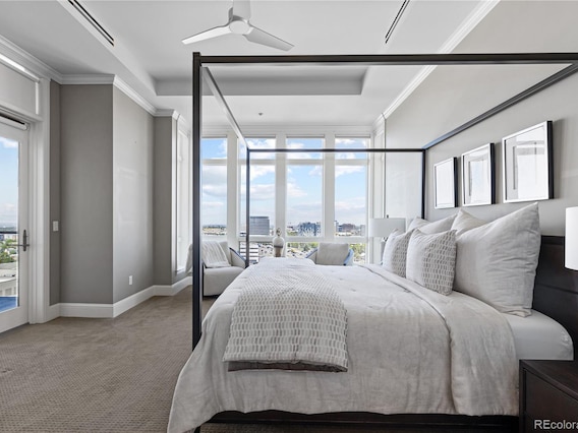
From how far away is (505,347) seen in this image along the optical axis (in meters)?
1.67

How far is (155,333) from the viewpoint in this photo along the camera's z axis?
3.37 meters

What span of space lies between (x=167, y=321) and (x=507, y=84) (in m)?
3.89

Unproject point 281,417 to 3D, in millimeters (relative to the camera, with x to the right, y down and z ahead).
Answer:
(-42, 1060, 1752)

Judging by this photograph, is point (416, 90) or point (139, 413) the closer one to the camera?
point (139, 413)

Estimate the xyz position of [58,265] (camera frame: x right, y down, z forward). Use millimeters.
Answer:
(-2758, 590, 3857)

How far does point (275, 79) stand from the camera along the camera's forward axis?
453cm

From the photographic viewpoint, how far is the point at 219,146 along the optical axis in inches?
248

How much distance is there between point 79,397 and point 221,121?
16.0 ft

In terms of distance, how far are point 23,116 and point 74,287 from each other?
199 centimetres

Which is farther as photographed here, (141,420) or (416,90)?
(416,90)

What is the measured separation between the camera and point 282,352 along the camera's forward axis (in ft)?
5.42

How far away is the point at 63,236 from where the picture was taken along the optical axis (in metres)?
3.90

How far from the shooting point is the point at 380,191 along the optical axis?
5.71m

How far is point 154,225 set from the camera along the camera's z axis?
5211mm

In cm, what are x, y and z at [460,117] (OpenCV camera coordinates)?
(153, -89, 304)

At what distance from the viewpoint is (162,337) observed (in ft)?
10.7

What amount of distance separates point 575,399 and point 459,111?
246 centimetres

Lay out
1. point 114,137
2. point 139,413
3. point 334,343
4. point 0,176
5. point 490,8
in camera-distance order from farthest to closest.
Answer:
point 114,137 → point 0,176 → point 490,8 → point 139,413 → point 334,343

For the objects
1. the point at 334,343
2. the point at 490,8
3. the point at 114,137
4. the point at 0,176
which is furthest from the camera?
the point at 114,137

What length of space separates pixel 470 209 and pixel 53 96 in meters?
4.60

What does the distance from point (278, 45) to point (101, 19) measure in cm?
178

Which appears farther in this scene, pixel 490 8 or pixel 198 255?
pixel 490 8
